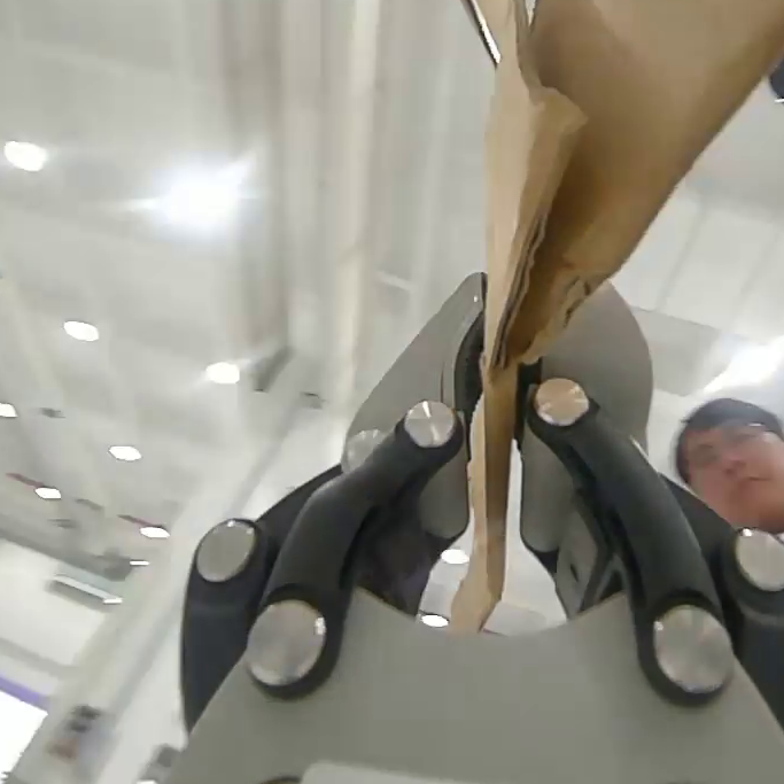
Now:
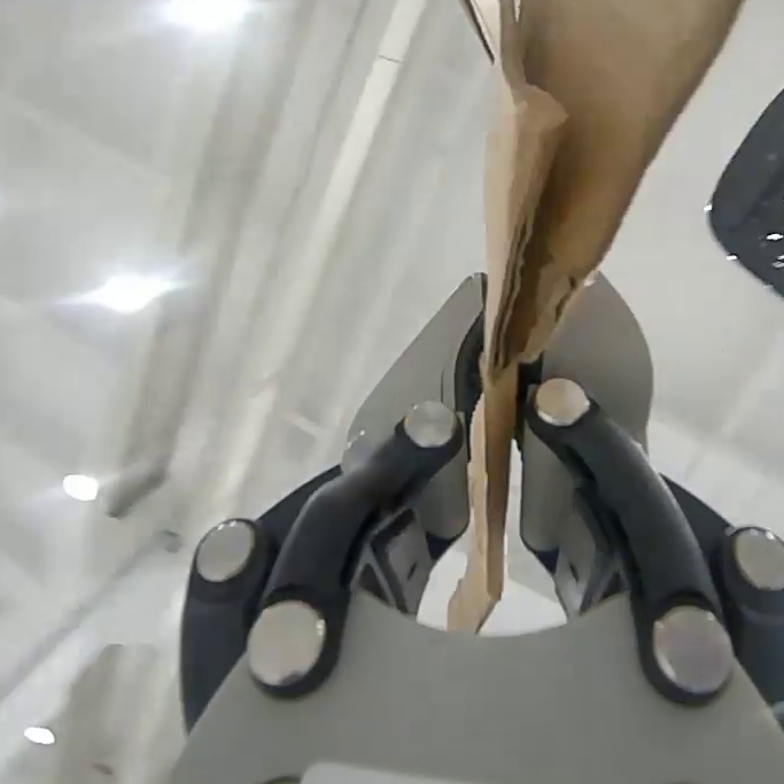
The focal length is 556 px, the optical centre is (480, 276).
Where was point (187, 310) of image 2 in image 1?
[260, 199]
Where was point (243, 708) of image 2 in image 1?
on the gripper
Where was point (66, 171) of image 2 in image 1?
[103, 101]
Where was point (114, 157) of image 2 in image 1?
[141, 74]
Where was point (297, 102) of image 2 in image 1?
out of view
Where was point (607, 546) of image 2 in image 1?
on the gripper
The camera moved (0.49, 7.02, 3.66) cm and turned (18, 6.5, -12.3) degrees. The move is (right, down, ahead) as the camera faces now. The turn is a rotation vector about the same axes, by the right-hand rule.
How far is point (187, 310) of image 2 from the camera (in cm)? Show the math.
Same point in image 1: (260, 199)
Lens distortion: too large to triangulate
Depth ≈ 387.1 cm
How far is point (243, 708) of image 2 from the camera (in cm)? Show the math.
Same point in image 1: it moves with the camera, so can't triangulate
Depth ≈ 5.3 cm
